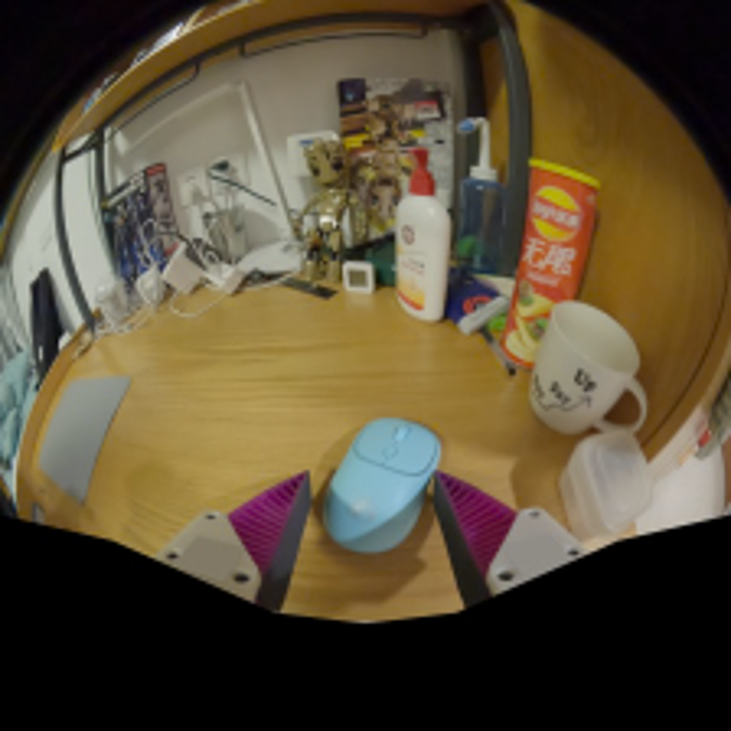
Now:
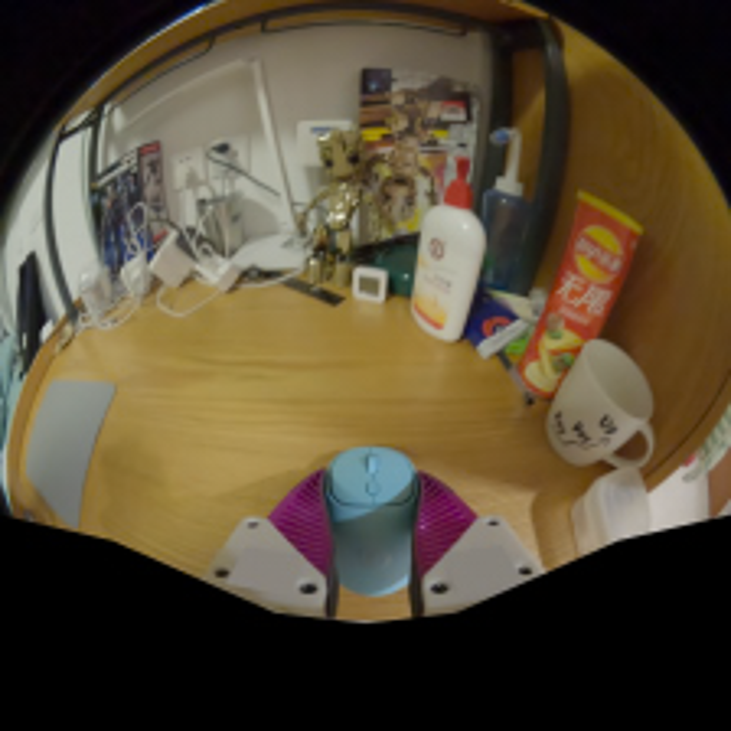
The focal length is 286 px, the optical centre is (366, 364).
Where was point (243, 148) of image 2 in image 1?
[241, 165]
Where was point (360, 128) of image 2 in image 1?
[343, 137]
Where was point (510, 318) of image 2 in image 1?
[491, 295]
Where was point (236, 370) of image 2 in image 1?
[236, 357]
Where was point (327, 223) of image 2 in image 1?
[319, 226]
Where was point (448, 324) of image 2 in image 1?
[428, 304]
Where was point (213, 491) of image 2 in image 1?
[207, 456]
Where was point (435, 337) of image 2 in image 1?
[418, 319]
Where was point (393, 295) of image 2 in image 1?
[381, 286]
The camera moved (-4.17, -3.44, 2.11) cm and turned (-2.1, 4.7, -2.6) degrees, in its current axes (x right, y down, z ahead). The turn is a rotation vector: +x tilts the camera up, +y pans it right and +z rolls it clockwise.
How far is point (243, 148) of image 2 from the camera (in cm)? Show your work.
In image 1: (241, 165)
Lens distortion: too large to triangulate
Estimated depth ≈ 37.1 cm
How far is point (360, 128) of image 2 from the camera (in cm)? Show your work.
In image 1: (343, 137)
Lens distortion: too large to triangulate
Estimated depth ≈ 32.6 cm
